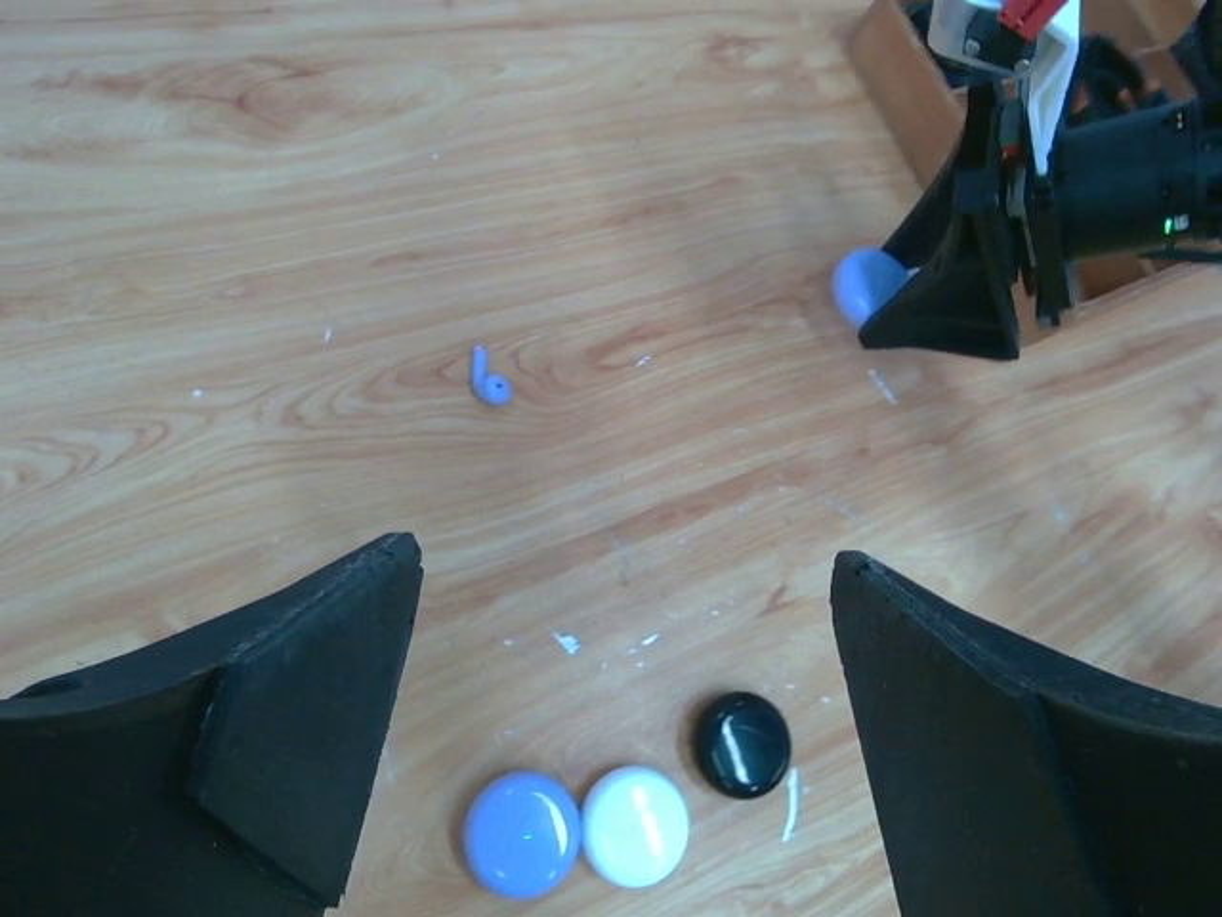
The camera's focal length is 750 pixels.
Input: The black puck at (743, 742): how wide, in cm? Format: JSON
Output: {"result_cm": 4.8}
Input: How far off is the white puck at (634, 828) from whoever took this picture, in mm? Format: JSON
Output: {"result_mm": 323}
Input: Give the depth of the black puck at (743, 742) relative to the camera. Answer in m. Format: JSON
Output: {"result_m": 0.348}
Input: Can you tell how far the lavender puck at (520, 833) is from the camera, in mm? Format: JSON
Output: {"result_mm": 309}
